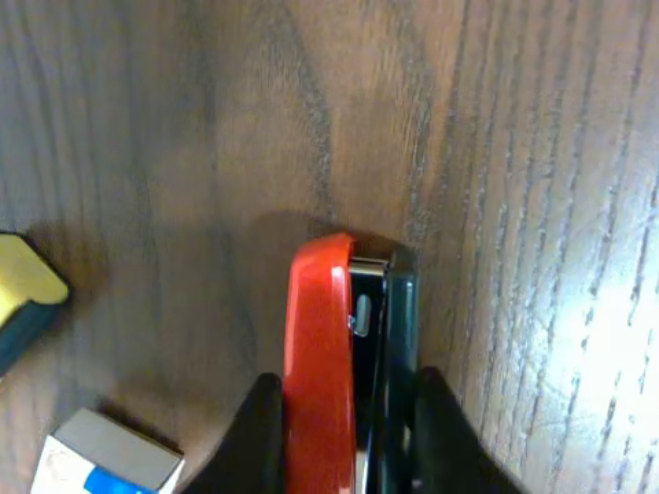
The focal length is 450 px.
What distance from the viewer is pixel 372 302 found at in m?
0.082

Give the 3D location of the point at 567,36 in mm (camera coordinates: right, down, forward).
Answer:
(43, -38, 78)

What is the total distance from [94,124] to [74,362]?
64 mm

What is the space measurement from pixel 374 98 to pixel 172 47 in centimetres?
4.5

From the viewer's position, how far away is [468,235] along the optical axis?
9.0cm

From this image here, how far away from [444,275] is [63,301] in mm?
93

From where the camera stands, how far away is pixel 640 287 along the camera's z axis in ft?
0.275

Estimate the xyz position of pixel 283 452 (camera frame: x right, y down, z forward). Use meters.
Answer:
(-0.009, 0.039, 0.085)

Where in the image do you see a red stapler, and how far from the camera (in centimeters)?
[319,343], 8.2 centimeters

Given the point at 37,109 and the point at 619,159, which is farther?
the point at 37,109

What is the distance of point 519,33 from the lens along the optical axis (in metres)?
0.080

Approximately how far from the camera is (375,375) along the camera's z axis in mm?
83

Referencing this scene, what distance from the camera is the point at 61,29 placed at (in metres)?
0.101

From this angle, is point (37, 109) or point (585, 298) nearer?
point (585, 298)

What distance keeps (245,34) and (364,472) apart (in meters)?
0.090

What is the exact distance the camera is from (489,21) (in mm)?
80

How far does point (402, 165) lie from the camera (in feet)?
0.295

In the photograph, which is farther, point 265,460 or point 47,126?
point 47,126
